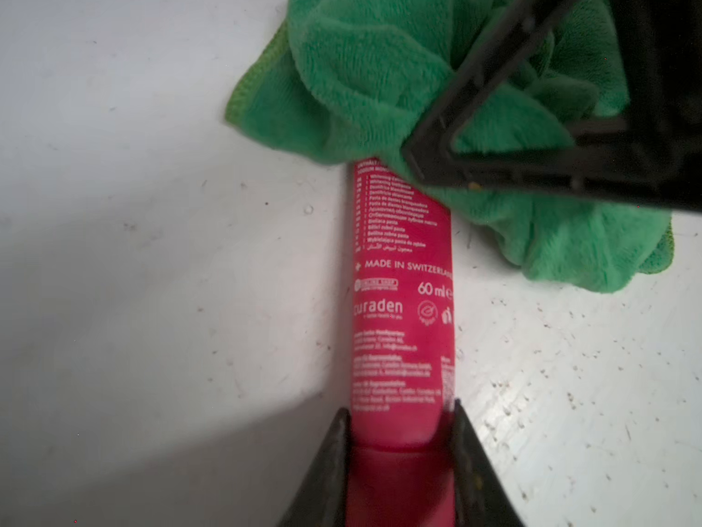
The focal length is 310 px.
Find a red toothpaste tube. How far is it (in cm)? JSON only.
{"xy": [400, 485], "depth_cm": 7.6}
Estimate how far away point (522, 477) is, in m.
0.105
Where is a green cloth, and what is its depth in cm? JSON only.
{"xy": [369, 46], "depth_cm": 8.8}
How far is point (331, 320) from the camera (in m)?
0.106
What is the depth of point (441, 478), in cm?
8.0
